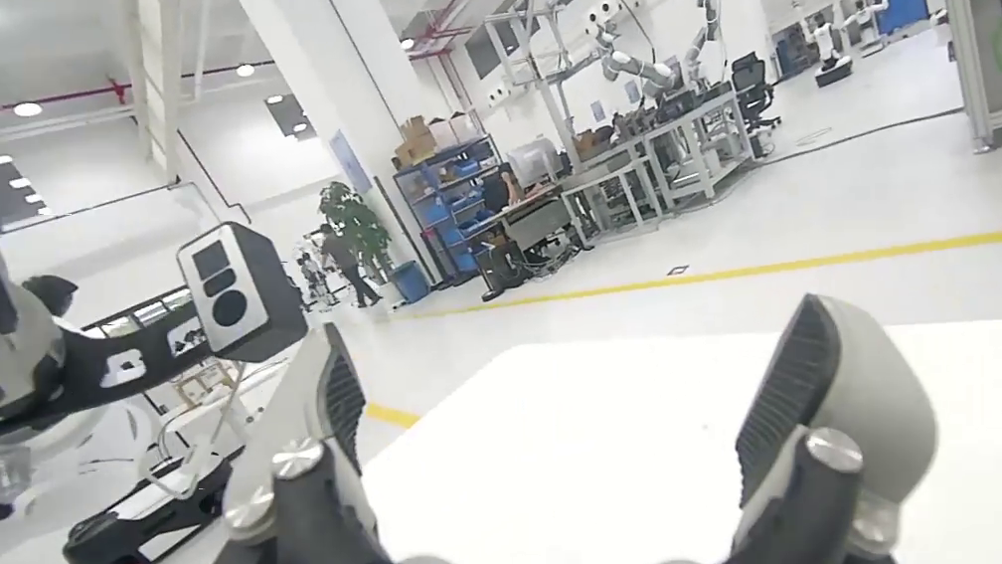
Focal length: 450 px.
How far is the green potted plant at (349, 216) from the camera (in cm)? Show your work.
Actual span ≈ 133.5 cm
Endpoints: (325, 187), (391, 266)
Span in pixels = √((391 - 325)² + (266 - 187)²) = 103 px
Distance = focal length · actual span / span in pixels = 450 · 133.5 / 103 = 583.3 cm
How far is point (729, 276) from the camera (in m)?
2.43
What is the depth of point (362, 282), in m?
6.32
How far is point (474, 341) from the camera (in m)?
3.36
